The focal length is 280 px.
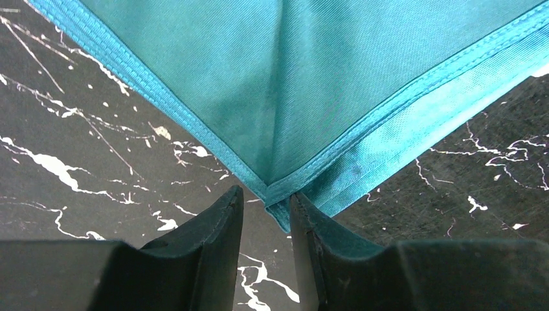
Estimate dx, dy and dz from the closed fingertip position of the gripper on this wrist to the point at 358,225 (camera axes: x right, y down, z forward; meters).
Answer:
(0.057, 0.024, 0.023)

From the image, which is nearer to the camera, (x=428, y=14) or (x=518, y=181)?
(x=428, y=14)

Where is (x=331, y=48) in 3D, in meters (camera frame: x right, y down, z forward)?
(0.027, -0.048, 0.123)

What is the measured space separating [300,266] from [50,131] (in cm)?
14.6

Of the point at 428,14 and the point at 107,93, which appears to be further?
the point at 107,93

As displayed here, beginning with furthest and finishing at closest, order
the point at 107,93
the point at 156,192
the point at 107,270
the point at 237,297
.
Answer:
the point at 237,297, the point at 156,192, the point at 107,93, the point at 107,270

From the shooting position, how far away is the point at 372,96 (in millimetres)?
131

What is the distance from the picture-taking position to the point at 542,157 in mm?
151

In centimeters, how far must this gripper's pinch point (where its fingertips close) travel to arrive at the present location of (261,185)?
0.6

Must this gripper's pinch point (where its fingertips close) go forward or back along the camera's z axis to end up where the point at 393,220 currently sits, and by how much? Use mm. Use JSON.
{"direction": "forward", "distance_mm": 22}

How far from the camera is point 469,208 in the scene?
16.6 centimetres

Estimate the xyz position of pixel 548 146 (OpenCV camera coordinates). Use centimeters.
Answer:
(14.8, -0.6, 14.8)

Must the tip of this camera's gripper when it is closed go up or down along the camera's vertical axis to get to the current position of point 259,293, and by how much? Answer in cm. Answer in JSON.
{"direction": "down", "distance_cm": 8.0}

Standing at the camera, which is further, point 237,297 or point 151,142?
point 237,297

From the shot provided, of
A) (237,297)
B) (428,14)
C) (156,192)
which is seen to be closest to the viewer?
(428,14)

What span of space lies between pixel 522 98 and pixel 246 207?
0.153m

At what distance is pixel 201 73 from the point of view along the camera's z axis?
13.1cm

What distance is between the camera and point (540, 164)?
15.3cm

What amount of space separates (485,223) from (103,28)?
0.234 metres

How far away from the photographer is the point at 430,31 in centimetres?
12.0

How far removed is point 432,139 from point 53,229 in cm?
22.9

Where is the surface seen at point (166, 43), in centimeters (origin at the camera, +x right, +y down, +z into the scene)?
(-4.7, -5.2, 12.6)

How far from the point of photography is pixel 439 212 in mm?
168

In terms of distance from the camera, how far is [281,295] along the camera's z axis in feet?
0.664

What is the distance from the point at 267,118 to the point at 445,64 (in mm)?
84

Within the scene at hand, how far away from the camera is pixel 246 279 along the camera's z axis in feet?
0.641
